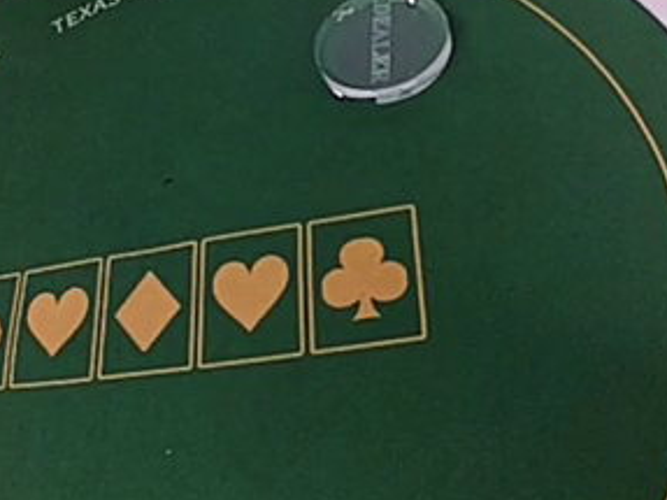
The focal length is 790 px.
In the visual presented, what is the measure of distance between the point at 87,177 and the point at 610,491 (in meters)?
0.262

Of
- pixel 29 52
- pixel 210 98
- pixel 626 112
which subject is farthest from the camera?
pixel 29 52

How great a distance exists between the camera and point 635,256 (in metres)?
0.268

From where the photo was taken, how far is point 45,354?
320 mm

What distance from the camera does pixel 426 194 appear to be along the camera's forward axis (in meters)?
0.304

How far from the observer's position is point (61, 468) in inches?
11.56

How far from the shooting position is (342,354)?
28.3 centimetres

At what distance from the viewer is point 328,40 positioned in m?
0.344

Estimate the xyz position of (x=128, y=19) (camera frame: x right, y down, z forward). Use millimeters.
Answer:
(-110, -122, 402)

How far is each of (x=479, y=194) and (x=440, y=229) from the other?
21mm

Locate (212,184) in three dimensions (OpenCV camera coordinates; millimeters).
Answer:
(-51, -28, 334)

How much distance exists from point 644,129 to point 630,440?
0.123 m

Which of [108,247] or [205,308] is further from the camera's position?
[108,247]

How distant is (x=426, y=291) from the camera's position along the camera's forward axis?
0.937 ft

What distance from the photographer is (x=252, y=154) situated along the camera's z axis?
0.336m

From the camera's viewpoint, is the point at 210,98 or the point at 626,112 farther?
the point at 210,98

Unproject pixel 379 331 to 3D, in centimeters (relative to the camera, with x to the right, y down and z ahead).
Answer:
(1.7, 2.9, 28.3)

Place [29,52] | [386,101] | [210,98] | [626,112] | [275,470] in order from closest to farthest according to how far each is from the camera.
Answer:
[275,470], [626,112], [386,101], [210,98], [29,52]

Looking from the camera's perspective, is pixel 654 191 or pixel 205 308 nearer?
pixel 654 191

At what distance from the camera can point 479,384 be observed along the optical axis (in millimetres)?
265

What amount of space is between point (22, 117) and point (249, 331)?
190 millimetres

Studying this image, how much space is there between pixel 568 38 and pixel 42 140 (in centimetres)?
25.5

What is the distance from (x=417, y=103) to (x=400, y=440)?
14.0cm
